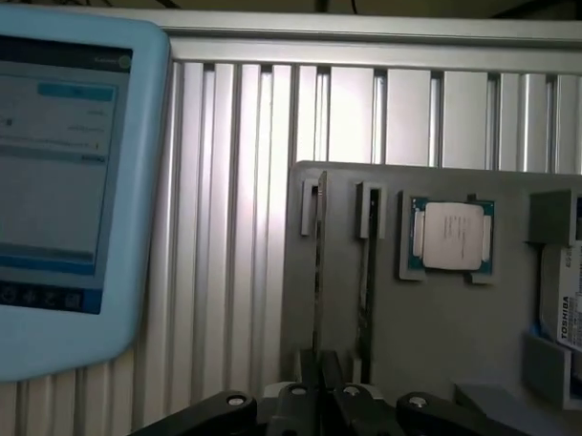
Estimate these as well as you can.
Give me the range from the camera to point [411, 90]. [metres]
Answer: approx. 0.263 m
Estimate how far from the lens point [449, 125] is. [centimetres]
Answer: approx. 26.1 cm
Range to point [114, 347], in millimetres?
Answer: approx. 218 mm
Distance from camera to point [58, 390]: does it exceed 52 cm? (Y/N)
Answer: N
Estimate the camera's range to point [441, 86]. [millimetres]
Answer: approx. 266 mm
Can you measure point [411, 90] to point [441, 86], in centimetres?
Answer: approx. 2.2 cm
